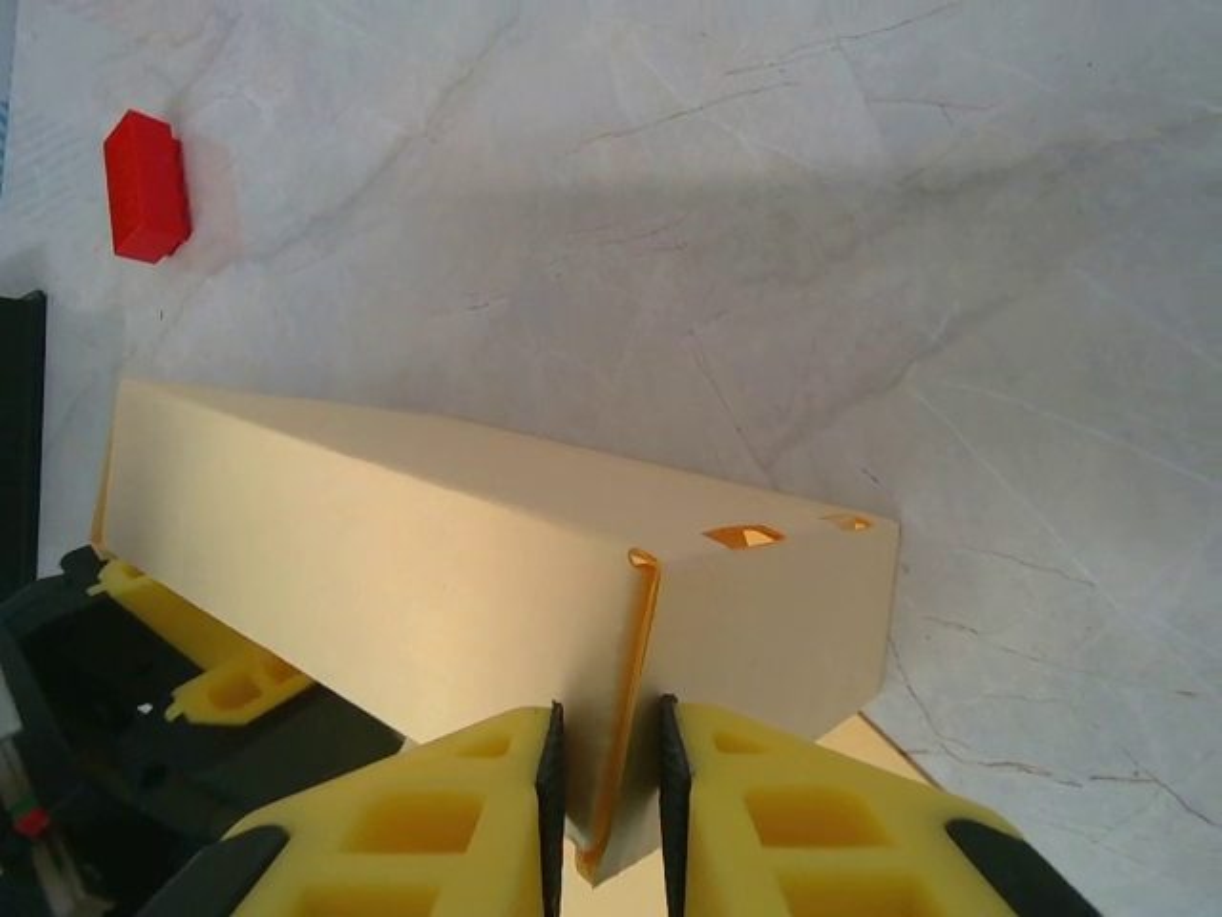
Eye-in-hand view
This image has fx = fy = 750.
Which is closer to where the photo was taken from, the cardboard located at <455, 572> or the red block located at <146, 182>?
The cardboard
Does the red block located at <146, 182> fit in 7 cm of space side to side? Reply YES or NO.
YES
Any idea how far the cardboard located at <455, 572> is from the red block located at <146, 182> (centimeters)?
~34.5 cm
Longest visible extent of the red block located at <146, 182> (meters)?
~0.069 m
